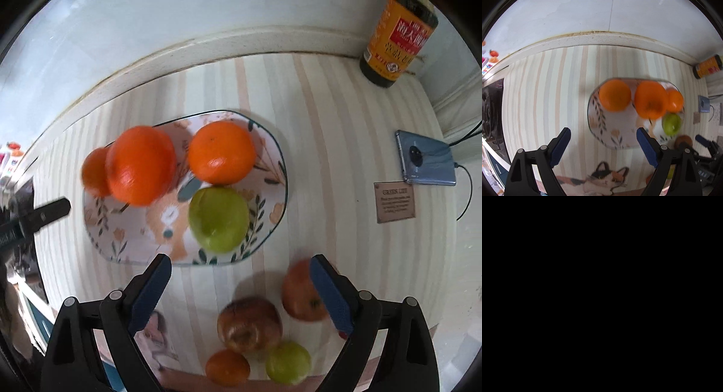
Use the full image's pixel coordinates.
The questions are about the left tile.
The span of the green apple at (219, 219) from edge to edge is 5.0 cm.
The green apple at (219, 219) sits 14.4 cm from the camera.
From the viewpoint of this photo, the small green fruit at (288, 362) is 14.1 cm away.
